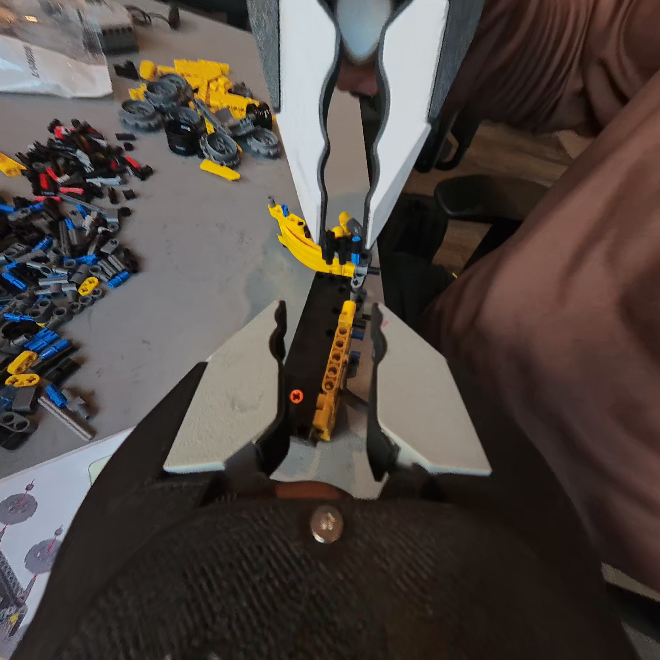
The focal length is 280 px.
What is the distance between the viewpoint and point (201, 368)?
90 millimetres

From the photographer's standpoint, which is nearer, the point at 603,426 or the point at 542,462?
the point at 542,462

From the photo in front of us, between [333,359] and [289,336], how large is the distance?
83 millimetres

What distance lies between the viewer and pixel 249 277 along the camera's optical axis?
24.5cm

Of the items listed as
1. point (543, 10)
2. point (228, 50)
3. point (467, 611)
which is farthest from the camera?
point (228, 50)

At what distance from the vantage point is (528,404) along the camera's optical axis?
227mm

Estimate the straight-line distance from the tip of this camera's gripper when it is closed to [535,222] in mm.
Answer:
247

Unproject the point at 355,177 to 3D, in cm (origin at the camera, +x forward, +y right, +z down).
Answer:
(35.4, 3.3, -19.5)

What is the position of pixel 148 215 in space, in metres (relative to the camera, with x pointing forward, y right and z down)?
(0.247, -0.162, -0.103)

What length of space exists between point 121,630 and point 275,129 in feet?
1.448

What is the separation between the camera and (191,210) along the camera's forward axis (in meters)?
0.262

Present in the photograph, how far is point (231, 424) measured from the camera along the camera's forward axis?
0.072 m

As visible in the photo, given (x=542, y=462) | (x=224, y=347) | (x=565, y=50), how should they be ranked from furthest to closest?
(x=565, y=50), (x=224, y=347), (x=542, y=462)

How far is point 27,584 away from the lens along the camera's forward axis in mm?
131

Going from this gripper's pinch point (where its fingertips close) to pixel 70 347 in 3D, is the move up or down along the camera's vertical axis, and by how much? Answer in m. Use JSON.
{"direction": "down", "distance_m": 0.026}

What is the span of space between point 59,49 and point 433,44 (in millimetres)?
412

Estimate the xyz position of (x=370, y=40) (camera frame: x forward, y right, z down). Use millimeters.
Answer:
(137, 20, -143)

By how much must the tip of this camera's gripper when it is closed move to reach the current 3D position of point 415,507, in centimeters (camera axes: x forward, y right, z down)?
(-10.0, 1.6, 4.8)

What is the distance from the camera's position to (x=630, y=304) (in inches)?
7.47

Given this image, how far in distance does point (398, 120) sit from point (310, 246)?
3.94 inches

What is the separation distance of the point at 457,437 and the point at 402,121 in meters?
0.136

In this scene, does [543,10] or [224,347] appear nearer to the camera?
[224,347]

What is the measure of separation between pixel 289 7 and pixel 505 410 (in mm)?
292

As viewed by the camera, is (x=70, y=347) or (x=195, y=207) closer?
(x=70, y=347)

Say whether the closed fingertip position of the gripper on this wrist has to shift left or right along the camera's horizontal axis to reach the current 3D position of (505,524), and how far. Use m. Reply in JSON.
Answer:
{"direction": "right", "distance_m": 0.034}

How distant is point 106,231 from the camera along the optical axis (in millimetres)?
221

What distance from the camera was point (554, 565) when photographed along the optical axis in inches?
1.90
